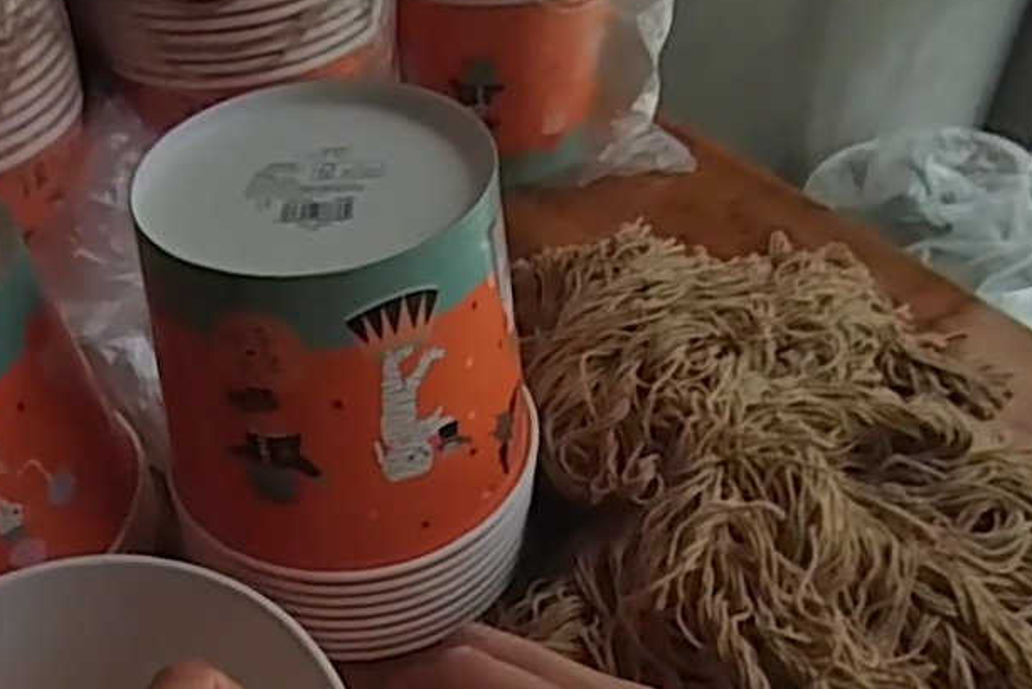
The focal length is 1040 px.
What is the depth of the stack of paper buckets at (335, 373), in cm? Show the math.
Opposite edges: (299, 83), (386, 659)
Real size: about 23.7 cm
Size in the image = sqrt((386 - 299)^2 + (659 - 83)^2) = 583 px
Depth = focal length * real size / size in the image = 1040 * 23.7 / 583 = 42.3 cm
